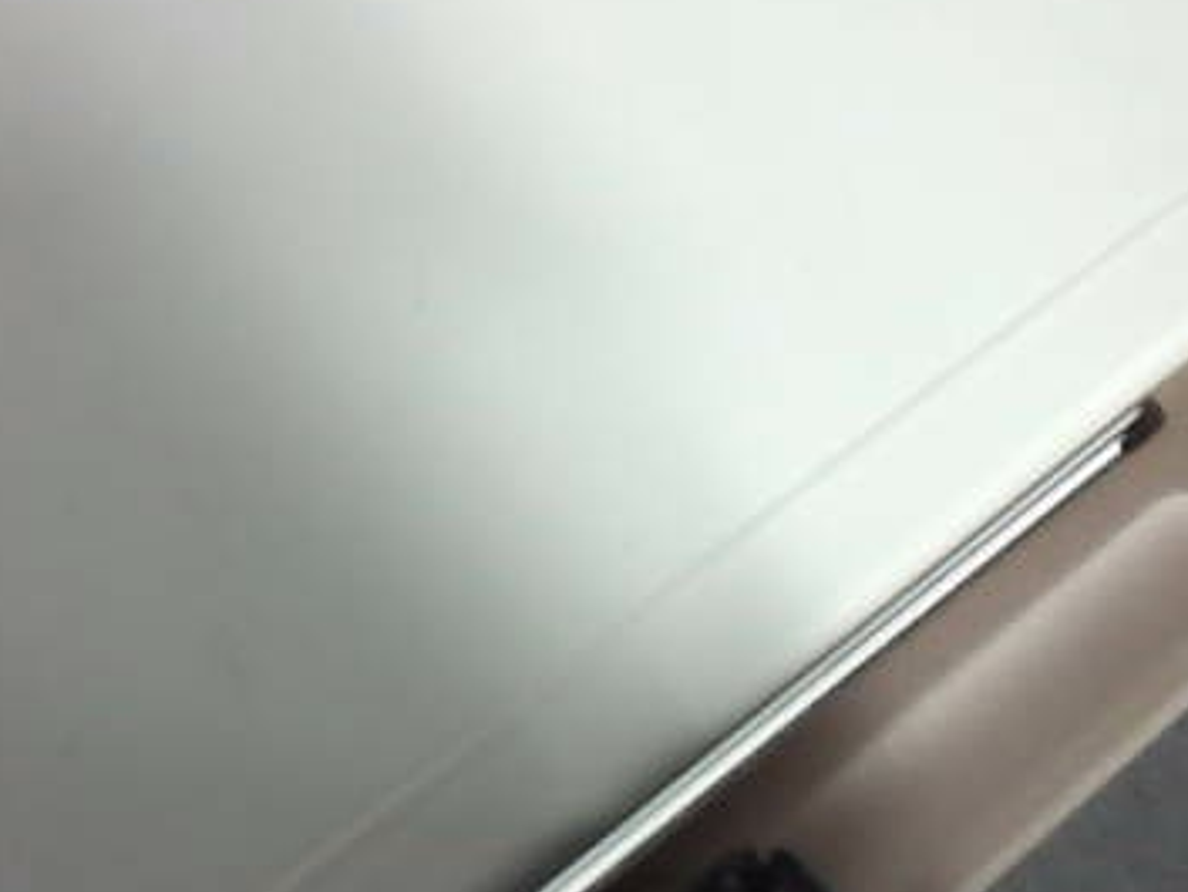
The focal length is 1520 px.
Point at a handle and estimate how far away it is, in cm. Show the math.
Location: (1102, 634)
Edges: (964, 590), (1123, 764)
Size in the image = √((1123 - 964)² + (764 - 590)²) = 236 px
Real size ≈ 2.3 cm
Depth = focal length · real size / size in the image = 1520 · 2.3 / 236 = 14.8 cm
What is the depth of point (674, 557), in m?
0.141
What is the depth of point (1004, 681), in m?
0.149
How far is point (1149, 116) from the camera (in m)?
0.157
